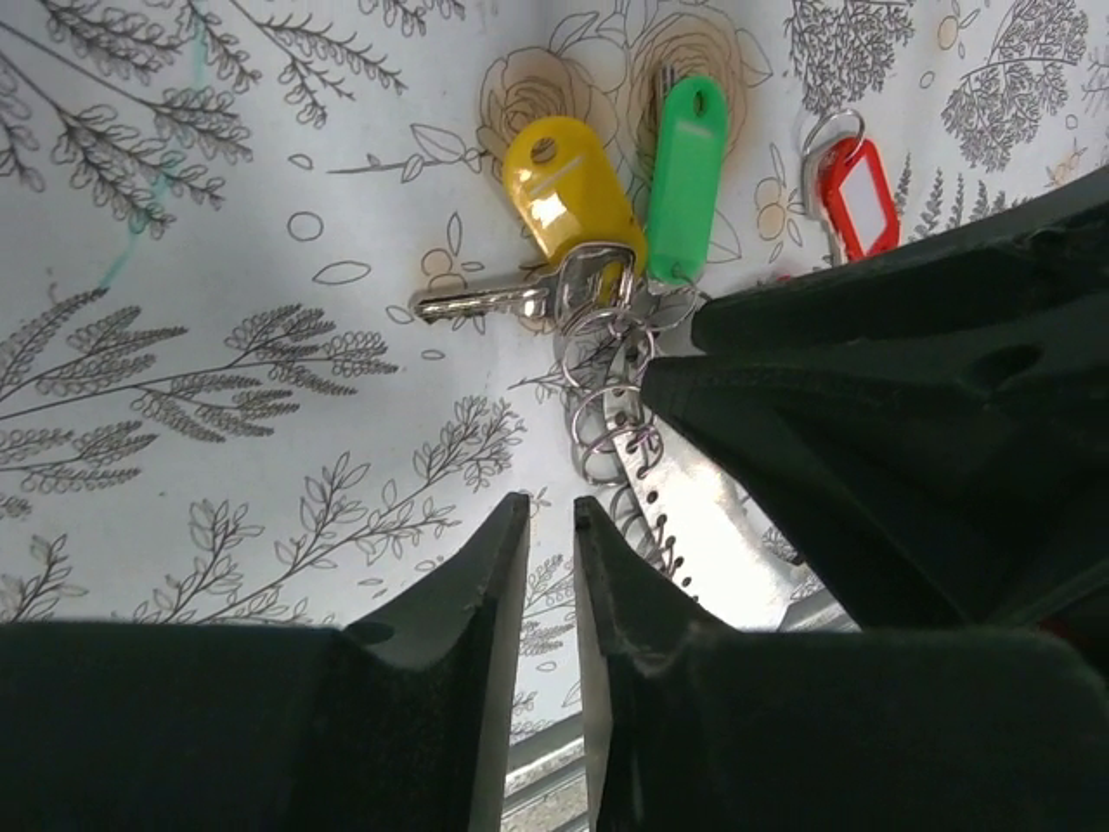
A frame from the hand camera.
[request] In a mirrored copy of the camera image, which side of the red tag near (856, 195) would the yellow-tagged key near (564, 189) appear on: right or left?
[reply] Right.
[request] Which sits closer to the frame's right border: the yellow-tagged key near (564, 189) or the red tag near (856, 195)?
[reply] The red tag.
